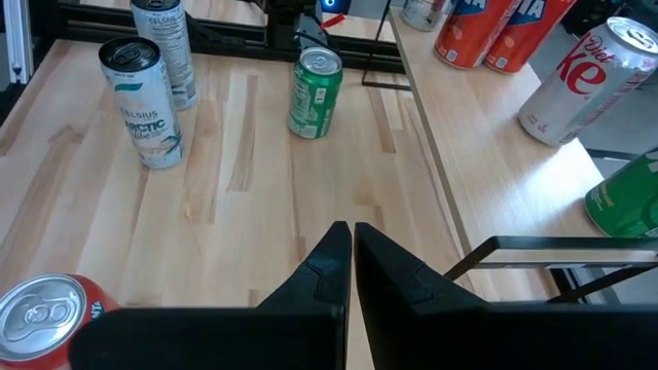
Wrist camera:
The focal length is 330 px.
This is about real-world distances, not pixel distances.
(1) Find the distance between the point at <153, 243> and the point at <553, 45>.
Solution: 3.329 metres.
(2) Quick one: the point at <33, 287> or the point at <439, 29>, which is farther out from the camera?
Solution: The point at <439, 29>.
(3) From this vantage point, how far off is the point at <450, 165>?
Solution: 0.329 metres.
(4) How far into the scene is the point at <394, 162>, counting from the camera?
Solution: 0.514 metres.
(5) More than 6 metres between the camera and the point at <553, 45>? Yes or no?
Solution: No.
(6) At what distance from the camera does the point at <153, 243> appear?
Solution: 0.377 metres.
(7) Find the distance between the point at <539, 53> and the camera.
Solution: 2.581 metres.
